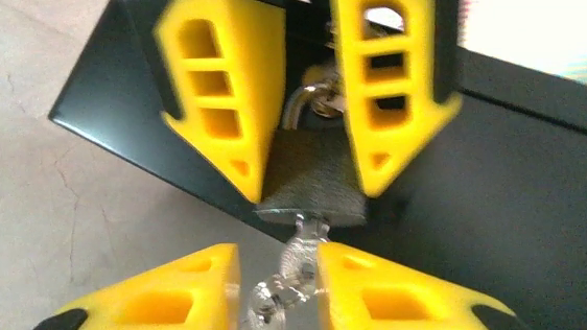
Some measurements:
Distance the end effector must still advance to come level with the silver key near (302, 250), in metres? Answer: 0.014
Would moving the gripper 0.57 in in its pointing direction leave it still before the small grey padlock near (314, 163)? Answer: Yes
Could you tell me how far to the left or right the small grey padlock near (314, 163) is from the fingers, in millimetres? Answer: right: 11
